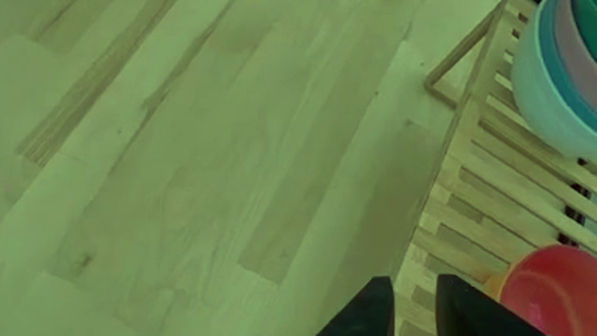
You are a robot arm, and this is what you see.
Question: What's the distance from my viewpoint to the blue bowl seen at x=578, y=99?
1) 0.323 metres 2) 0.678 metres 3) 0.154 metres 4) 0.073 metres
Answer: 1) 0.323 metres

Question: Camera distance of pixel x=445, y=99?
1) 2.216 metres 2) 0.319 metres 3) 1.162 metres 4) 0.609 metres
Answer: 4) 0.609 metres

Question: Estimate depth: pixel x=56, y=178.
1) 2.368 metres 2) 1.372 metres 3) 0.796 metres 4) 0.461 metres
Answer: 4) 0.461 metres

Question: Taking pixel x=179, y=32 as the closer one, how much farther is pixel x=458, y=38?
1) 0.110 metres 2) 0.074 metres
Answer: 1) 0.110 metres

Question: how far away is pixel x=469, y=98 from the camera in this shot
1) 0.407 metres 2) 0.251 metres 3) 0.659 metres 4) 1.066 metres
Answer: 1) 0.407 metres

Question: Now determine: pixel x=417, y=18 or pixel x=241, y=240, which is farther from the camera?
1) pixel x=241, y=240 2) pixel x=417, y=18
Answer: 2) pixel x=417, y=18

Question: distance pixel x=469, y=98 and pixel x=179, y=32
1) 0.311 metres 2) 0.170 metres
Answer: 1) 0.311 metres

